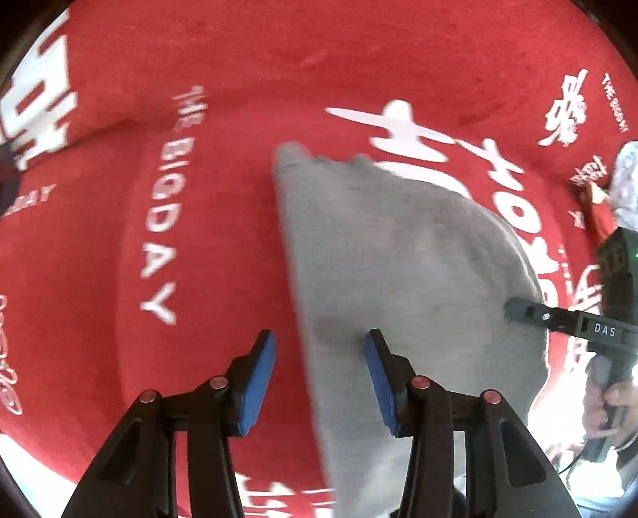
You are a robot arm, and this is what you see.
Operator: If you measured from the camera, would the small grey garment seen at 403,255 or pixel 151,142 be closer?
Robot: That's the small grey garment seen at 403,255.
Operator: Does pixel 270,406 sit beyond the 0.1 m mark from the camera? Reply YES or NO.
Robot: YES
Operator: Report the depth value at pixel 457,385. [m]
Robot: The camera is 0.134 m from pixel 457,385.
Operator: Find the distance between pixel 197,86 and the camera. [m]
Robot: It's 0.171 m away.
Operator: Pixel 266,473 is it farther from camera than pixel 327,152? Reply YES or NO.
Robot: NO
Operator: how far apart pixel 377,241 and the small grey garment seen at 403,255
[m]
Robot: Around 0.020 m, point to point.
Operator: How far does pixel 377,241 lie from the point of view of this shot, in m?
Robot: Roughly 0.155 m.
